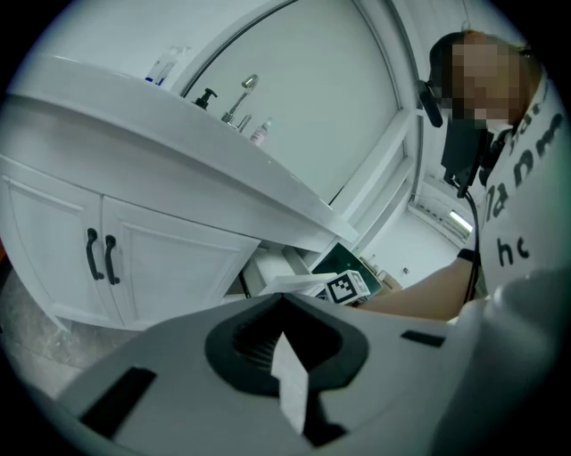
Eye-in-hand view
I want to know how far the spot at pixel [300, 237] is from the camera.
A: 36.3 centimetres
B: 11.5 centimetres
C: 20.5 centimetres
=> A
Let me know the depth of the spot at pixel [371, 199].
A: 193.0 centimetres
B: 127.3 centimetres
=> A
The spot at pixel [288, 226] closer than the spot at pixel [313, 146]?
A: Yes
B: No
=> A
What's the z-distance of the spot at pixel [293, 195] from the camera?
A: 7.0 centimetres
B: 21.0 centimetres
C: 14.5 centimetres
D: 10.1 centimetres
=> B
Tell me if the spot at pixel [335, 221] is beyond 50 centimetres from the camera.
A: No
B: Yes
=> A
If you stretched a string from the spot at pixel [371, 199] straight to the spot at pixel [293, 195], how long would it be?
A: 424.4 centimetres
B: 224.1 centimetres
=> B
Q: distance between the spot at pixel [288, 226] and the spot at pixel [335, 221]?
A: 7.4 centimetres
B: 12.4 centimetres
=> B
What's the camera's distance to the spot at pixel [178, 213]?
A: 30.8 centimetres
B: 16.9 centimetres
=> B
